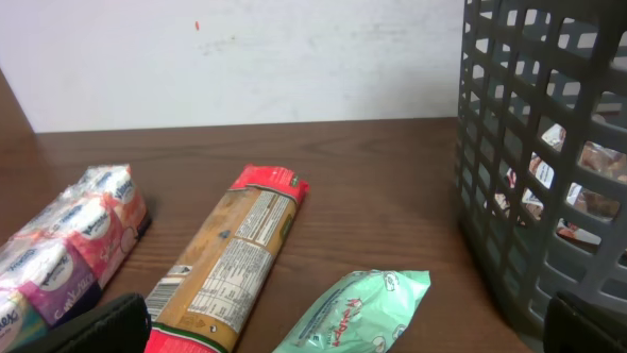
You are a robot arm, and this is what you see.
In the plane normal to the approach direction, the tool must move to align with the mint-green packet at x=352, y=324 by three centimetres right and ten centimetres down.
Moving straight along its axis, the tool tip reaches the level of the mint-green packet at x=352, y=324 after nine centimetres.
